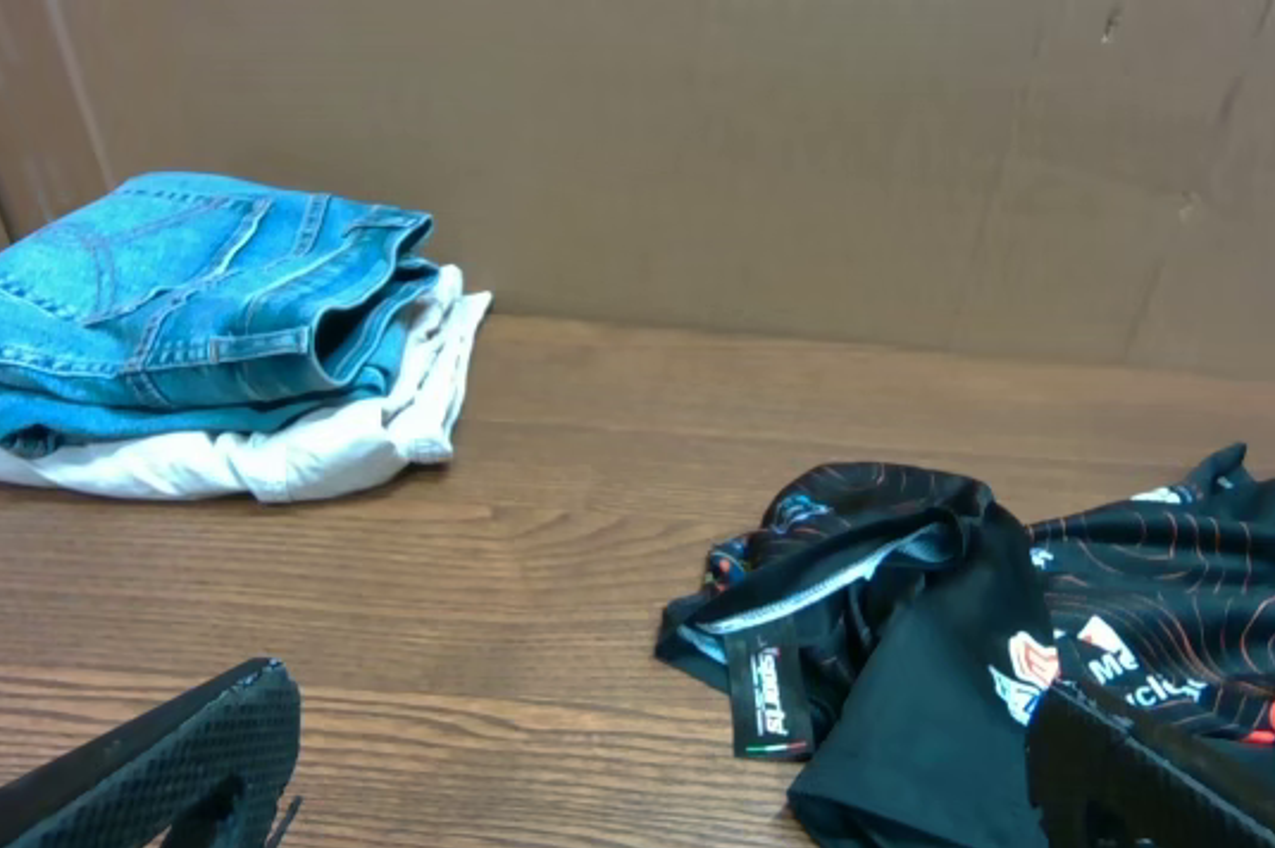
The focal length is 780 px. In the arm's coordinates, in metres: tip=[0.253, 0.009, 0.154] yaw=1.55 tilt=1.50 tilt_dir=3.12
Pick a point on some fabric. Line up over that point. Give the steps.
Fabric: at (1226, 615)
Where the gripper would land: below the picture
Gap right in the picture ~ 0.262 m
Gap up in the picture ~ 0.191 m
Picture right, in the arm's axes = (cos(yaw), sin(yaw)) = (cos(1.55), sin(1.55)) = (0.021, 1.000)
Picture up, in the arm's axes = (-sin(yaw), cos(yaw)) = (-1.000, 0.021)
Move = gap right * picture right + gap up * picture up = 0.262 * (0.021, 1.000) + 0.191 * (-1.000, 0.021) = (-0.185, 0.266) m
Target = tip + move = (0.253, 0.009) + (-0.185, 0.266) = (0.068, 0.275) m
Length of the move = sqrt((-0.185)**2 + 0.266**2) = 0.324 m
Lined up before moving (within 0.02 m)? 0.324 >= 0.02, so no
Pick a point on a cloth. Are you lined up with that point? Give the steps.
Cloth: at (341, 451)
Where the gripper would land: below the picture
Gap right in the picture ~ -0.149 m
Gap up in the picture ~ 0.253 m
Picture right, in the arm's axes = (cos(yaw), sin(yaw)) = (cos(1.55), sin(1.55)) = (0.021, 1.000)
Picture up, in the arm's axes = (-sin(yaw), cos(yaw)) = (-1.000, 0.021)
Move = gap right * picture right + gap up * picture up = -0.149 * (0.021, 1.000) + 0.253 * (-1.000, 0.021) = (-0.256, -0.144) m
Target = tip + move = (0.253, 0.009) + (-0.256, -0.144) = (-0.003, -0.135) m
Length of the move = sqrt((-0.256)**2 + (-0.144)**2) = 0.294 m
Lined up (within 0.02 m)? 0.294 >= 0.02, so no
